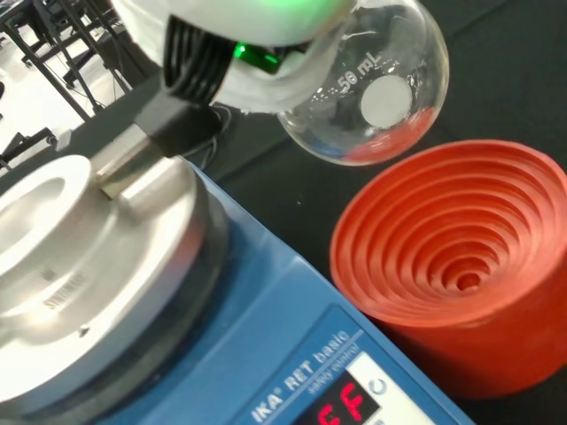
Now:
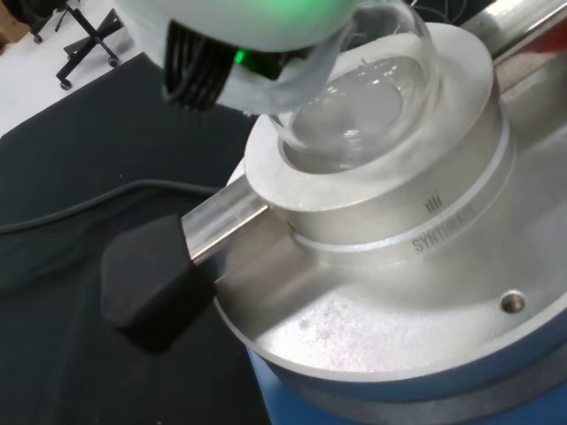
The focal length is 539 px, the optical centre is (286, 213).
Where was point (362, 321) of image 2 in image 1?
[10, 363]
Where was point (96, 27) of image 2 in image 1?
[3, 152]
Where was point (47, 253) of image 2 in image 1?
out of view
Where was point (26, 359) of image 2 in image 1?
out of view
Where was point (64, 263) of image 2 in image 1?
out of view
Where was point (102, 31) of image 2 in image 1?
[9, 154]
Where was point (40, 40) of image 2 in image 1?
out of view
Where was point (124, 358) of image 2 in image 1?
out of view
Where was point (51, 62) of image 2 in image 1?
out of view
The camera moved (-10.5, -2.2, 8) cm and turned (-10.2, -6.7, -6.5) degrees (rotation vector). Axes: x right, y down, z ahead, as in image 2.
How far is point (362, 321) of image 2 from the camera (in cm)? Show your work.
In image 1: (10, 363)
Lens distortion: small
Without the rotation = (10, 363) rotated by (10.2, 6.7, 6.5) degrees = (83, 233)
Parallax in x = 83 - 362 = -279 px
Pixels from centre = 83 - 286 = -203 px
Depth = (focal length * move right - pixels from centre * move ahead) / parallax = (539 * (-10.5) - (-203) * 8) / (-279) = (-5659.5 - (-1624)) / (-279) = -4035.5 / (-279) = 14.5 cm
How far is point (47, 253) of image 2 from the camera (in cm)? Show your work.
In image 1: out of view, so can't triangulate
Estimated depth ~ 47.0 cm
